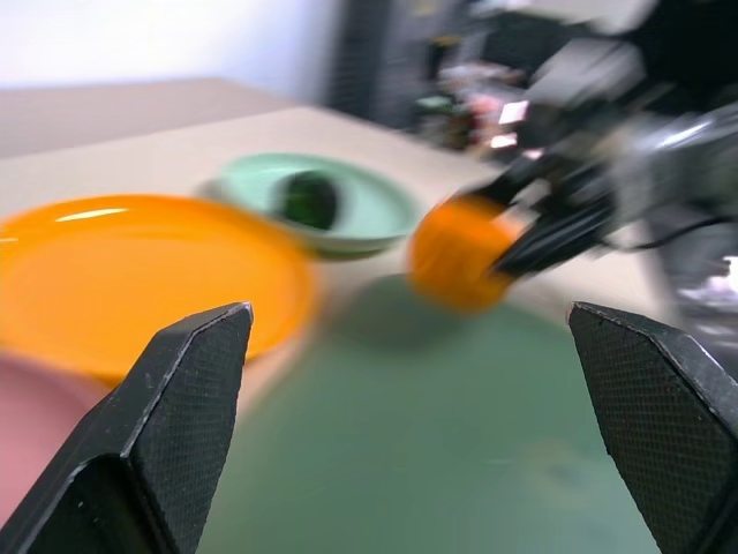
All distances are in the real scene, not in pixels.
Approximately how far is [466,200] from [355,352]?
119mm

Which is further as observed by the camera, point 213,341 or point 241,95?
point 241,95

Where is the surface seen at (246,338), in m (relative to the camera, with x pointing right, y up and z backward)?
(-0.027, -0.013, -0.099)

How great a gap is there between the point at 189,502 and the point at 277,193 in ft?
1.116

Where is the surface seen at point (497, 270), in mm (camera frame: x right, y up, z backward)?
(69, 4, -247)

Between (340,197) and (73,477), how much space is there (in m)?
0.359

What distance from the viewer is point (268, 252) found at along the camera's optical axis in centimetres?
34.3

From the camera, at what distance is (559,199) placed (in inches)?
10.89

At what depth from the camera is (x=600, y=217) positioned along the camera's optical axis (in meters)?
0.258

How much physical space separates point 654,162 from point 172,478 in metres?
0.290

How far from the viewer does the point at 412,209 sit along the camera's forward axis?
463 mm

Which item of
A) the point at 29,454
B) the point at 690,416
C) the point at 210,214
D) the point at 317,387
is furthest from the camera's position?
the point at 210,214

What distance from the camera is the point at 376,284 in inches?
13.86

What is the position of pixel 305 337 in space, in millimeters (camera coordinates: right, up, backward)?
(-39, -36, -277)

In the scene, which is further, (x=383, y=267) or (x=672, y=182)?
(x=383, y=267)

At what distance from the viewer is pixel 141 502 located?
5.7cm

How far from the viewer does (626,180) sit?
263 millimetres

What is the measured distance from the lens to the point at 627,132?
9.99 inches

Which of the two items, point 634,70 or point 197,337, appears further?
point 634,70

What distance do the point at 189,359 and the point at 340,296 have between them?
0.837ft

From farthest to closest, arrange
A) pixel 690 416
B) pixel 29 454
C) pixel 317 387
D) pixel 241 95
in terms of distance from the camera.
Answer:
pixel 241 95 > pixel 317 387 > pixel 29 454 > pixel 690 416

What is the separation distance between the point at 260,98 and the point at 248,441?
2.409 ft

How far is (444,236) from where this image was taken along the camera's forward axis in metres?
0.260
